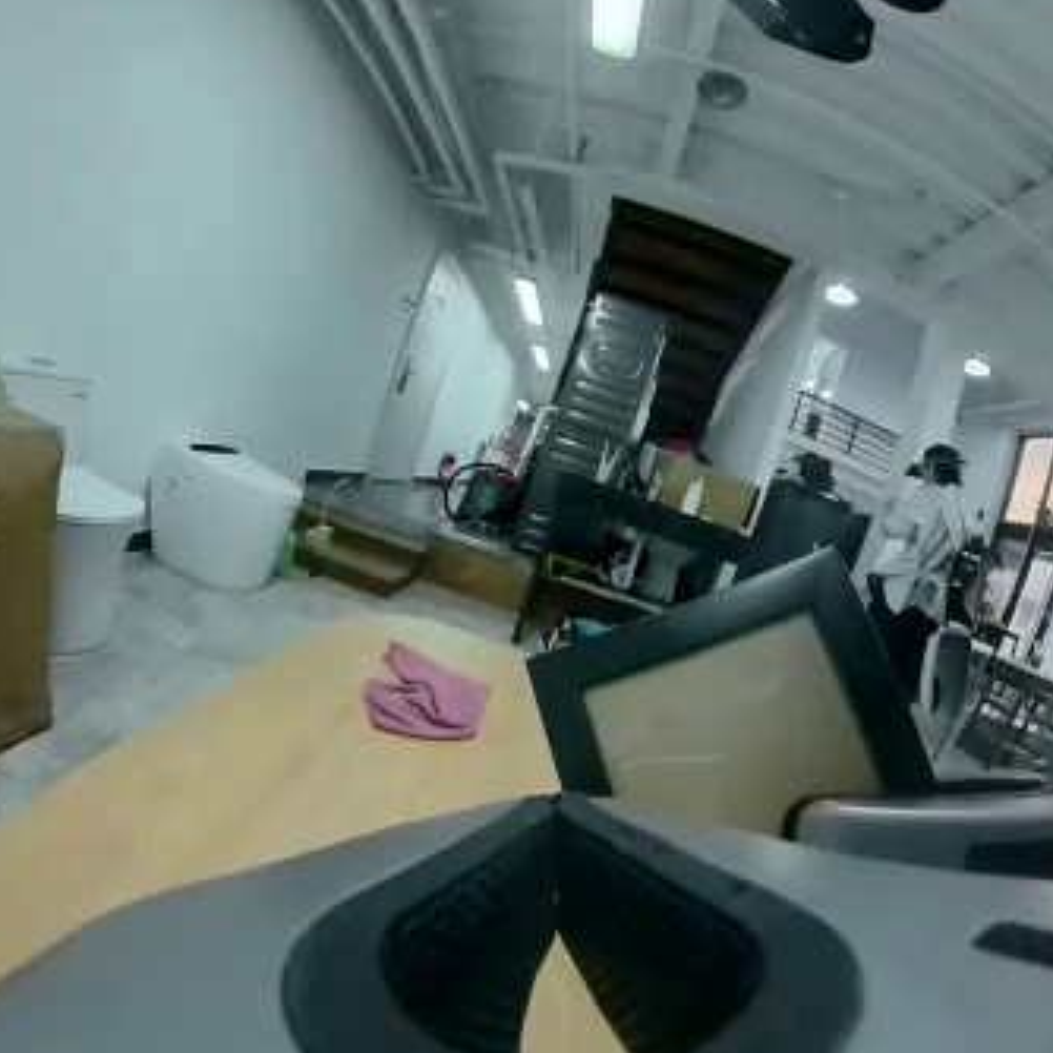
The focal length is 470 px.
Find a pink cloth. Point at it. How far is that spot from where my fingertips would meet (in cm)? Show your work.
Where the fingertips would meet: at (580, 789), depth ≈ 11.0 cm
Pink cloth: at (427, 692), depth ≈ 61.6 cm
Forward = object depth - fingertip depth = 61.6 - 11.0 = 50.6 cm
Right of the fingertips ≈ -17.0 cm
Down from the fingertips ≈ 11.0 cm
Straight-line distance = sqrt(forward^2 + right^2 + down^2) = sqrt(50.6^2 + (-17.0)^2 + 11.0^2) = 54.5 cm
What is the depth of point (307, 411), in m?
2.58
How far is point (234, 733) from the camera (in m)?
0.43
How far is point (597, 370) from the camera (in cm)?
270.8
